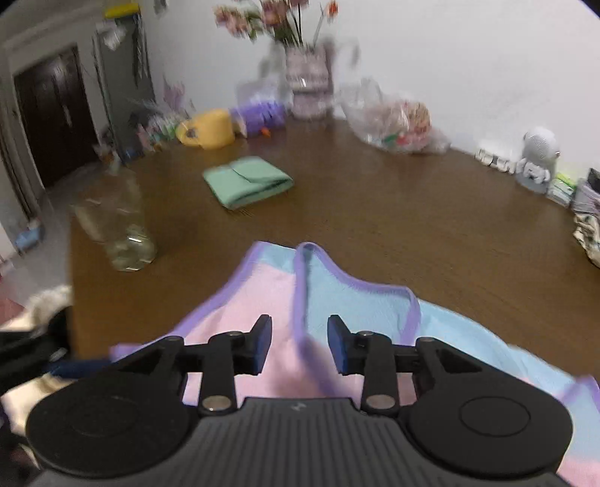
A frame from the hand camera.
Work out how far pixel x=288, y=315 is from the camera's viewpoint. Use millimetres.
Its depth is about 237 mm.
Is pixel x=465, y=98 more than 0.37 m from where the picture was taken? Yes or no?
Yes
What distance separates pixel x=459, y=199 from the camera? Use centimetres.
About 38.3 cm from the camera.
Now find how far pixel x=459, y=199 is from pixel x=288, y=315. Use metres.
Approximately 0.328 m.
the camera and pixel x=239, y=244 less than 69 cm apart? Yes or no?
Yes
